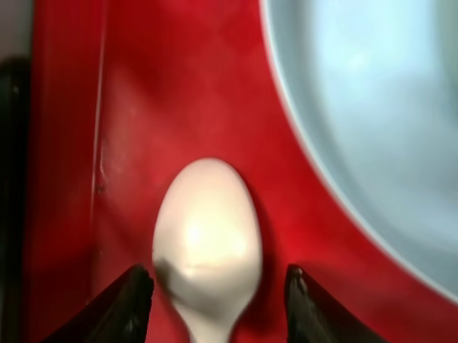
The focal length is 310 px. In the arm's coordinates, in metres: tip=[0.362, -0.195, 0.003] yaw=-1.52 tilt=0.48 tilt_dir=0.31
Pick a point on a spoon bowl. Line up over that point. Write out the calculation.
Spoon bowl: pixel (205, 229)
Where the gripper would land: (214, 281)
Offset right in the image ≈ -0.002 m
Offset up in the image ≈ 0.017 m
Image right, in the arm's axes = (cos(yaw), sin(yaw)) = (cos(-1.52), sin(-1.52)) = (0.051, -0.999)
Image up, in the arm's axes = (-sin(yaw), cos(yaw)) = (0.999, 0.051)
Move = offset right · image right + offset up · image up = -0.002 · (0.051, -0.999) + 0.017 · (0.999, 0.051) = (0.017, 0.003) m
Target = tip + move = (0.362, -0.195) + (0.017, 0.003) = (0.379, -0.192) m
Length of the move = √(0.017² + 0.003²) = 0.017 m
Lined up before the move (within 0.02 m)? 0.017 < 0.02, so yes
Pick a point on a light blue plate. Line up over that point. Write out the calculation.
Light blue plate: pixel (390, 143)
Where the gripper would land: (214, 281)
Offset right in the image ≈ 0.050 m
Offset up in the image ≈ 0.043 m
Image right, in the arm's axes = (cos(yaw), sin(yaw)) = (cos(-1.52), sin(-1.52)) = (0.051, -0.999)
Image up, in the arm's axes = (-sin(yaw), cos(yaw)) = (0.999, 0.051)
Move = offset right · image right + offset up · image up = 0.050 · (0.051, -0.999) + 0.043 · (0.999, 0.051) = (0.046, -0.048) m
Target = tip + move = (0.362, -0.195) + (0.046, -0.048) = (0.408, -0.243) m
Length of the move = √(0.046² + (-0.048)²) = 0.066 m
Lined up before the move (within 0.02 m)? 0.066 ≥ 0.02, so no
